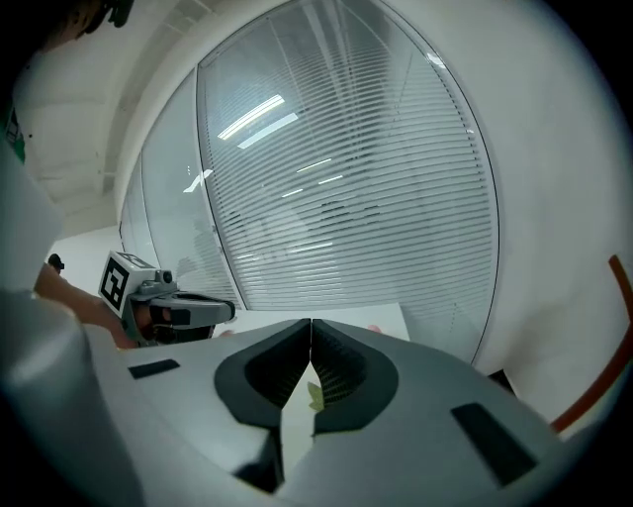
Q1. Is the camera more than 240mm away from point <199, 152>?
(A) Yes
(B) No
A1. A

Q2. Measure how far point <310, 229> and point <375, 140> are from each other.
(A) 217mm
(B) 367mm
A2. B

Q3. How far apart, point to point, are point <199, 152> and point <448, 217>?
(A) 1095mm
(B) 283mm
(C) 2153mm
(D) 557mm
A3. A

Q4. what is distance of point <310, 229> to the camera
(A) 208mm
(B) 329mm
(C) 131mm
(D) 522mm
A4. D

